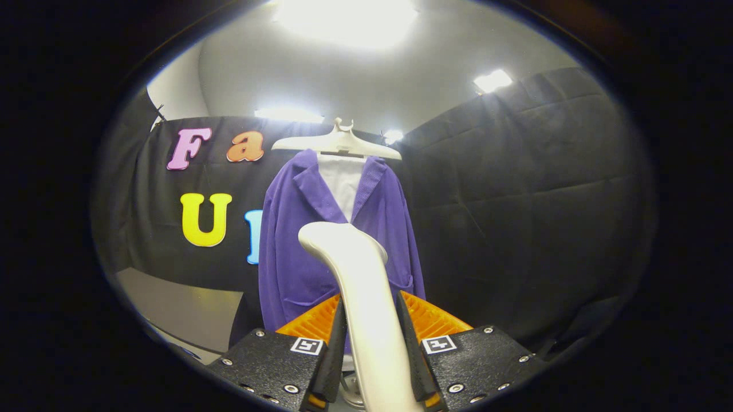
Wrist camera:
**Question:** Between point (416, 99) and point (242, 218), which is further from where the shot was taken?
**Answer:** Point (416, 99) is farther.

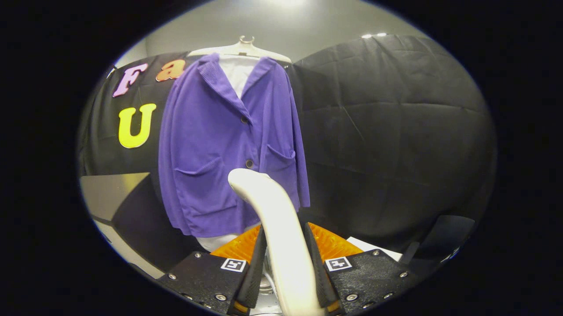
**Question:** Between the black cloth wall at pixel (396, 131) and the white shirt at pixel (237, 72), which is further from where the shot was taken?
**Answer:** The black cloth wall is farther.

